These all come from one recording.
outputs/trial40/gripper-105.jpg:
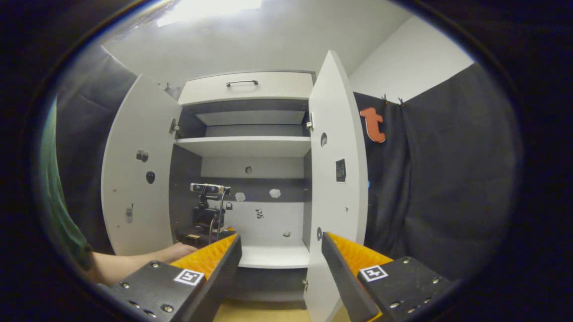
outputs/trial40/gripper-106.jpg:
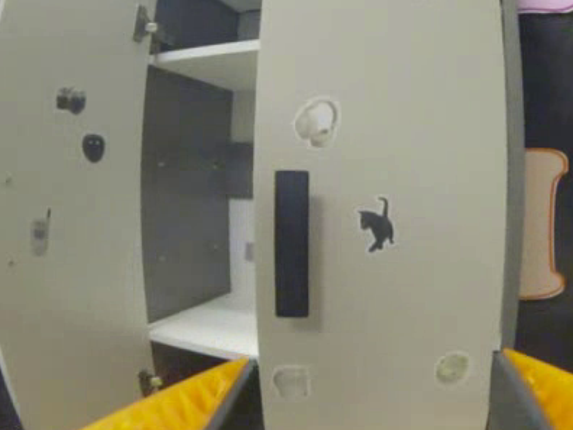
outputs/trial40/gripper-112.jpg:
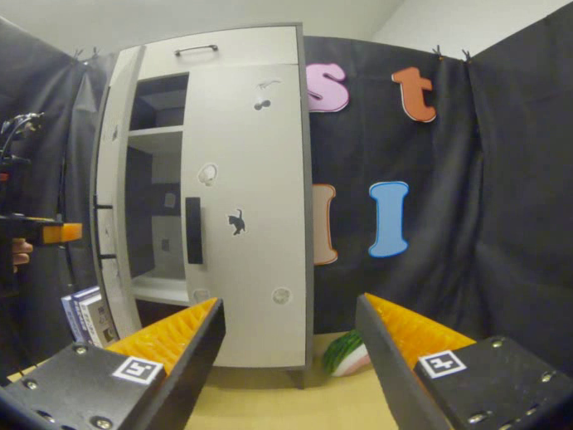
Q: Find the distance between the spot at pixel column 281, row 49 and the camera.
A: 21.6 in.
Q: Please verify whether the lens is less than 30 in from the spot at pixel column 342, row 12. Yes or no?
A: No.
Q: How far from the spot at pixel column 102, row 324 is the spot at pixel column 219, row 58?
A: 36.9 in.
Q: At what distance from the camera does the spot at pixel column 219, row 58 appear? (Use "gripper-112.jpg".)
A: 21.6 in.
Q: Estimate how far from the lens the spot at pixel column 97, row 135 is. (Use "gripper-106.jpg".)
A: 22.9 in.
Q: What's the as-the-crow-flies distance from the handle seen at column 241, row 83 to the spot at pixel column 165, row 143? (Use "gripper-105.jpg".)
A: 14.6 in.
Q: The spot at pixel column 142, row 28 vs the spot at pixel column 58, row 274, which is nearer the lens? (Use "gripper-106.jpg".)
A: The spot at pixel column 58, row 274.
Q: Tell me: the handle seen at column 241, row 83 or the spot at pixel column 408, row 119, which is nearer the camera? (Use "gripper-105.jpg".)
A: The handle seen at column 241, row 83.
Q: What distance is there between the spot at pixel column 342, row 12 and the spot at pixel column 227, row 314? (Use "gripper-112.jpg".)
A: 113.2 in.
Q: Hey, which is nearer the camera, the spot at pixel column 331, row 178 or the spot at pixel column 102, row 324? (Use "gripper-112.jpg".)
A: The spot at pixel column 102, row 324.
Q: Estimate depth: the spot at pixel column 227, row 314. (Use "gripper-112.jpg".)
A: 22.1 in.
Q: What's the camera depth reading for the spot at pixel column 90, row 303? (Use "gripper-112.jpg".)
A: 23.2 in.
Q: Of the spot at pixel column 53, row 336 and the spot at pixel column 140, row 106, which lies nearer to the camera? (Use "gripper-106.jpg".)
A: The spot at pixel column 53, row 336.
